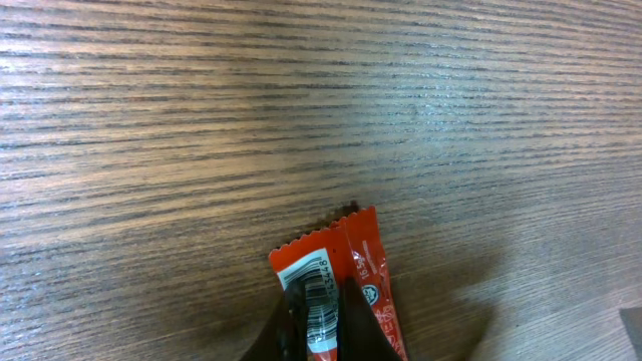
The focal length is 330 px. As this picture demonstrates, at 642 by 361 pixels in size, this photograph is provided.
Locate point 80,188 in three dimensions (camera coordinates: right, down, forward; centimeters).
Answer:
(-5.1, 0.1, 6.8)

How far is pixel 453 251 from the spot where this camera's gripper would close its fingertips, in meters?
0.058

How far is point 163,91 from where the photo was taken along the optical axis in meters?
0.069

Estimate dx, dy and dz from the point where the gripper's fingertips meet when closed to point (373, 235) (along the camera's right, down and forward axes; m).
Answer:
(0.017, -0.017, 0.004)

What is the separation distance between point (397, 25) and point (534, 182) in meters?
0.088

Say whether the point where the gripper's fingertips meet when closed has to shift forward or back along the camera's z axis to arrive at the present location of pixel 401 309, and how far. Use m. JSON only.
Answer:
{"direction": "forward", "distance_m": 0.024}

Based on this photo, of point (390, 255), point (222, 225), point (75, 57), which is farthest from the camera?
point (390, 255)

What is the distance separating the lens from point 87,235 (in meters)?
0.071

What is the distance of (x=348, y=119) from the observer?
0.089 m

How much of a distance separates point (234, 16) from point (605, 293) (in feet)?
0.781

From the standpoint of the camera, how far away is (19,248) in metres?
0.067

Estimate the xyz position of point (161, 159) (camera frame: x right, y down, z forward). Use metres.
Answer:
(-0.036, -0.005, 0.073)

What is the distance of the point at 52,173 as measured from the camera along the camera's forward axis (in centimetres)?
6.5

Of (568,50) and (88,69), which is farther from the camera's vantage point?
(568,50)

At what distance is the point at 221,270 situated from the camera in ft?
0.282

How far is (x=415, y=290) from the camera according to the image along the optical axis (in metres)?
0.119

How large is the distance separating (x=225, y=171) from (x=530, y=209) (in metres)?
0.123

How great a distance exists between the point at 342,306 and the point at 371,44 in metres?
0.068

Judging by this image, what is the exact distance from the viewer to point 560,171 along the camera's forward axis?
0.135 meters

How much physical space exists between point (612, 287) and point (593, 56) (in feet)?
0.468

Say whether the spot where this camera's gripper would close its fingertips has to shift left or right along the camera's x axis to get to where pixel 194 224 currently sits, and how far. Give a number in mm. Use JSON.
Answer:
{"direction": "left", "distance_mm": 30}

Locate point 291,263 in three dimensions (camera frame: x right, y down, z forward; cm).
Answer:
(-0.8, 2.3, 9.1)

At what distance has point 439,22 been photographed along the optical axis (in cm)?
9.2

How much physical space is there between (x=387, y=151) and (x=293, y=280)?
46mm

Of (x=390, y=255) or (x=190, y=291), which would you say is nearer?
(x=190, y=291)

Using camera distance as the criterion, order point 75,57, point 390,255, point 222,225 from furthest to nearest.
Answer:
point 390,255 → point 222,225 → point 75,57
